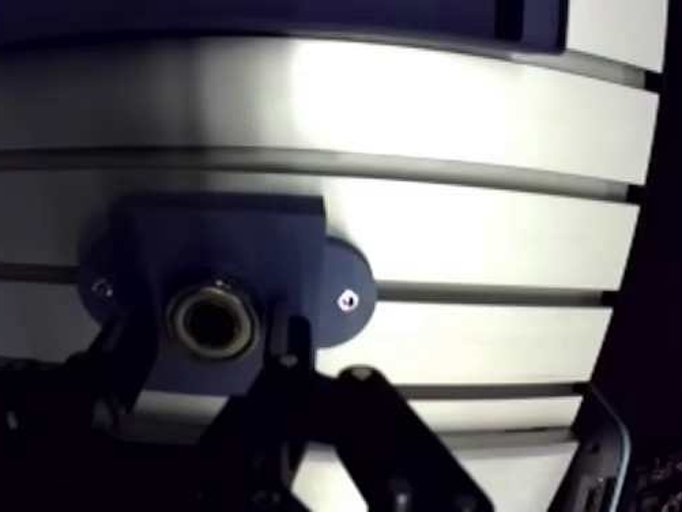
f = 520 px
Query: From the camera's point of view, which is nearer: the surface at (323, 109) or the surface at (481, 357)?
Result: the surface at (323, 109)
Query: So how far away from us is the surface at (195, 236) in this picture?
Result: 16.9 centimeters
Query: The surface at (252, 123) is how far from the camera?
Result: 18.1 centimeters
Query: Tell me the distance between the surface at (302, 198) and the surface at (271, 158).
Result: 2.1 centimeters
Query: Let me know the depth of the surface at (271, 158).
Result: 19.1 centimeters
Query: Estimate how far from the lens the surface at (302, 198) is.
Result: 18.5 centimeters
